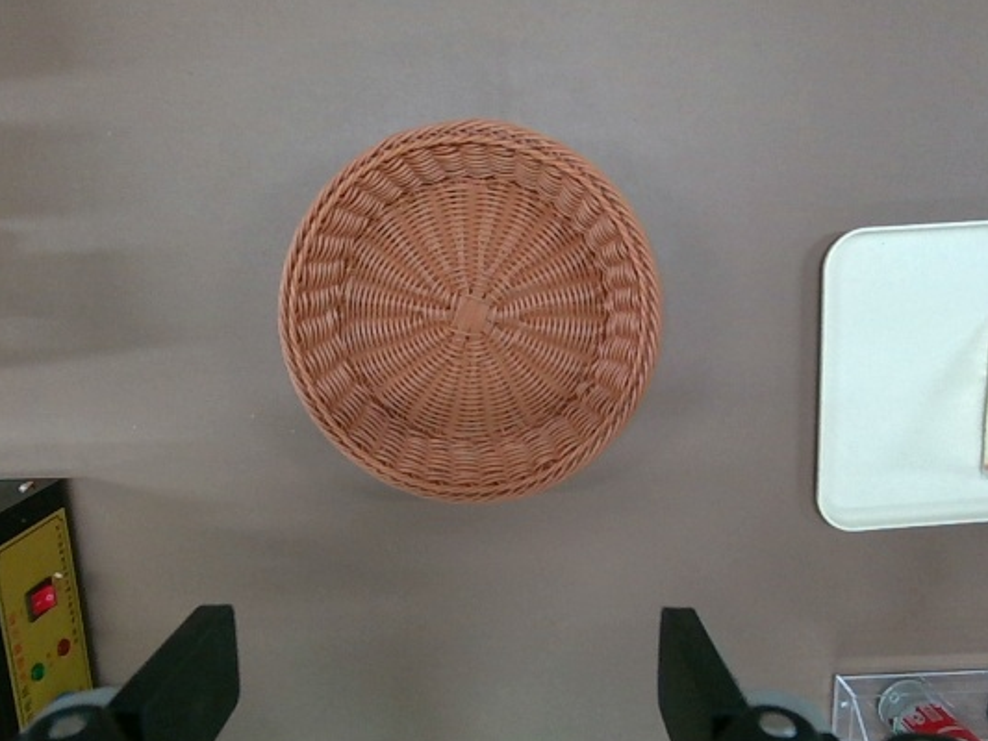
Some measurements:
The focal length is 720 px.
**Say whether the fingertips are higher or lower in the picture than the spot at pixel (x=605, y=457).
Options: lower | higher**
lower

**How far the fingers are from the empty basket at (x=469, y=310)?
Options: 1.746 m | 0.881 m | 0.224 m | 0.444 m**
0.444 m

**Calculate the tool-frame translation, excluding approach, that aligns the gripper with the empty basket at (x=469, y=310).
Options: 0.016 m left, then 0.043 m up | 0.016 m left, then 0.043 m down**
0.016 m left, then 0.043 m up

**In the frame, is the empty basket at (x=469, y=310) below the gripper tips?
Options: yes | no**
no

